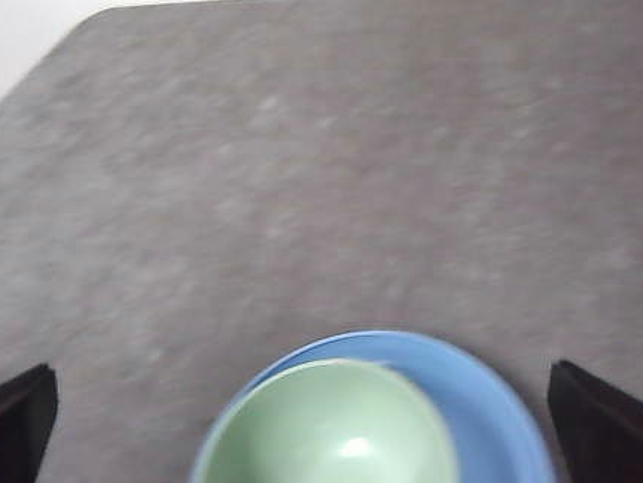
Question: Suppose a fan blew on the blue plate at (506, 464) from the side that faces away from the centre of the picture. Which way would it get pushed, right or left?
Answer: left

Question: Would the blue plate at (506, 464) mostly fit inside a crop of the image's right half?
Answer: yes

